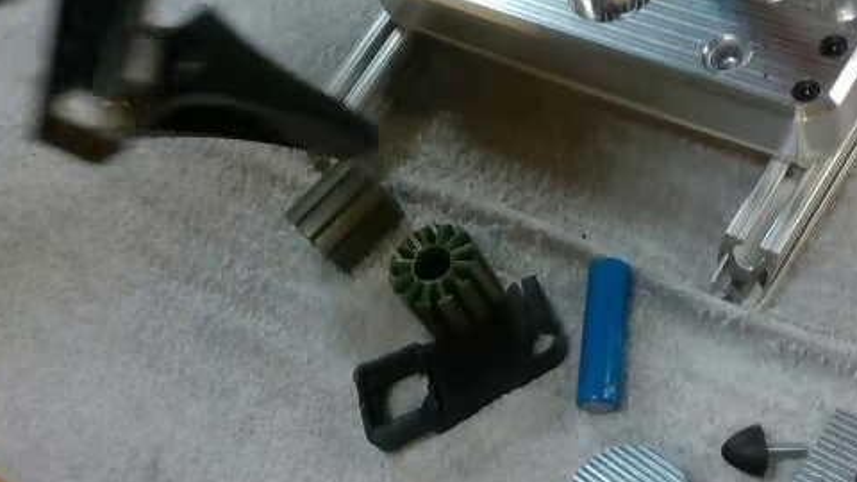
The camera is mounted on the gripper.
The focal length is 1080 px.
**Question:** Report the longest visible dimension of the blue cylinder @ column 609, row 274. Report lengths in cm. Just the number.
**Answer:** 6.5

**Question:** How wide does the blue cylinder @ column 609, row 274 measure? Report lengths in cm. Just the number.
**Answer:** 1.7

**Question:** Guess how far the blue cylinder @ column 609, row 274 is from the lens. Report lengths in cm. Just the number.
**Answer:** 45.1

